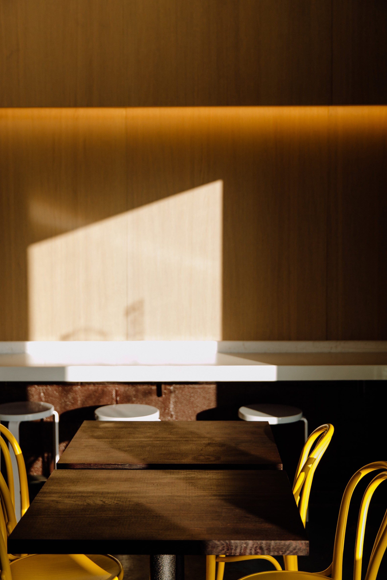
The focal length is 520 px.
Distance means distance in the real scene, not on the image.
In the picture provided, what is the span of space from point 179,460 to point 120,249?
219 centimetres

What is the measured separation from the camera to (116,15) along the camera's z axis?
3.27 m

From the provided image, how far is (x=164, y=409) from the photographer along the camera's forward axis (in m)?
3.11

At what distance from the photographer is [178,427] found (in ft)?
6.81

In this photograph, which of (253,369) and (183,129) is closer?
(253,369)

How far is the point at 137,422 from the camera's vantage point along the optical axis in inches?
85.4

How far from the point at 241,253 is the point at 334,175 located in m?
0.85

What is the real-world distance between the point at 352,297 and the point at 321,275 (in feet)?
0.86

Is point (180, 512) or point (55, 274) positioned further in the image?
point (55, 274)

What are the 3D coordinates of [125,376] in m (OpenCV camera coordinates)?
(-0.38, 0.48, 2.85)

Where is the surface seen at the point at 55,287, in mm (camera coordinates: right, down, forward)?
(-977, -20, 3650)

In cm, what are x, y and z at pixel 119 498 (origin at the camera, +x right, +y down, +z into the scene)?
(-20, 55, 138)

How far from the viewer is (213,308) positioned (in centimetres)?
364

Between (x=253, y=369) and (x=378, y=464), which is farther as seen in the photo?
(x=253, y=369)

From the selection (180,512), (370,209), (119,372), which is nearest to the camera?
(180,512)

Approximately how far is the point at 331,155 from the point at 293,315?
1151mm

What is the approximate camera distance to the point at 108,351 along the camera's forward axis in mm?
3603

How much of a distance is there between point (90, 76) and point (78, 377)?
1.89m

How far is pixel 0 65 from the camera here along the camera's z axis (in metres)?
3.27

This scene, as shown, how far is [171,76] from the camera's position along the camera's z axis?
3.23m

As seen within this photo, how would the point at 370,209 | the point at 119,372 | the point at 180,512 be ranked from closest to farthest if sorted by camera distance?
1. the point at 180,512
2. the point at 119,372
3. the point at 370,209

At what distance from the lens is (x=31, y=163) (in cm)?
363

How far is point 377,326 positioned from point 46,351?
233 cm
